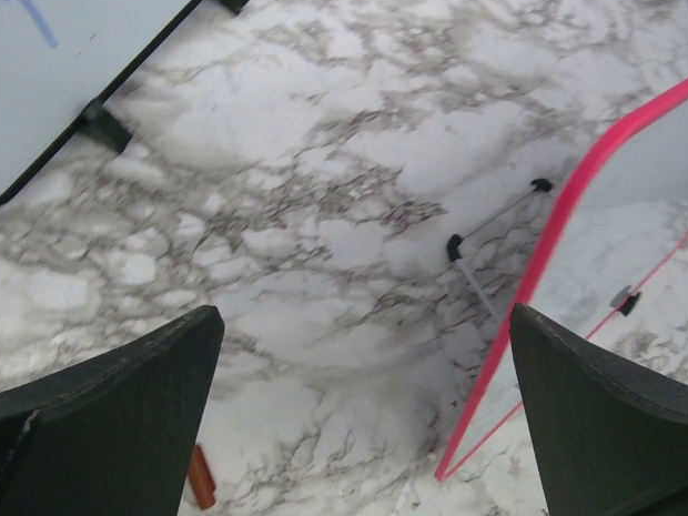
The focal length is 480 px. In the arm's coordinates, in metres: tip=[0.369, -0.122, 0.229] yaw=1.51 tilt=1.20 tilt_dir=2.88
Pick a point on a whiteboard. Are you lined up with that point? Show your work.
Whiteboard: at (24, 47)
Spot straight below the gripper: (233, 358)
Offset right in the image ~ -0.133 m
Offset up in the image ~ 0.151 m
Image right, in the arm's axes = (cos(yaw), sin(yaw)) = (cos(1.51), sin(1.51)) = (0.061, 0.998)
Image up, in the arm's axes = (-sin(yaw), cos(yaw)) = (-0.998, 0.061)
Move = offset right * image right + offset up * image up = -0.133 * (0.061, 0.998) + 0.151 * (-0.998, 0.061) = (-0.159, -0.124) m
Target = tip + move = (0.369, -0.122) + (-0.159, -0.124) = (0.210, -0.246) m
Length of the move = sqrt((-0.159)**2 + (-0.124)**2) = 0.202 m
Lined up (within 0.02 m)? 0.202 >= 0.02, so no
